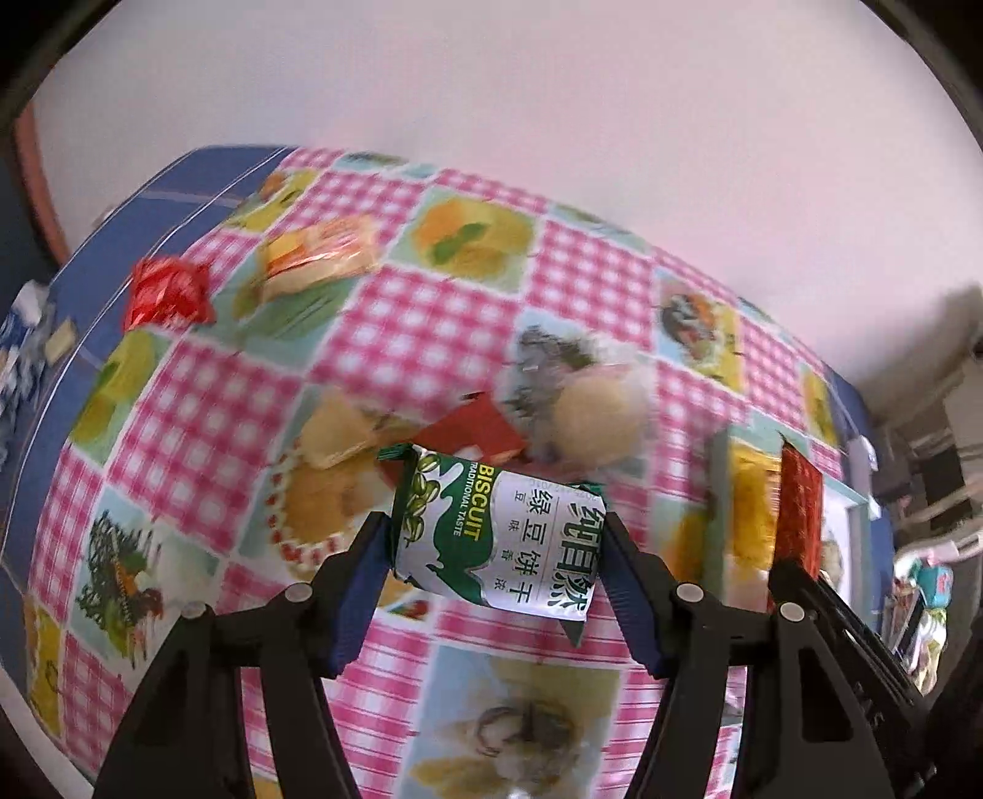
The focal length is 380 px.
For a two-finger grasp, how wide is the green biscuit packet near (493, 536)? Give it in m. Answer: 0.040 meters or so.
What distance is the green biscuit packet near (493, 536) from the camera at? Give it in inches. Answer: Roughly 4.1 inches from the viewpoint.
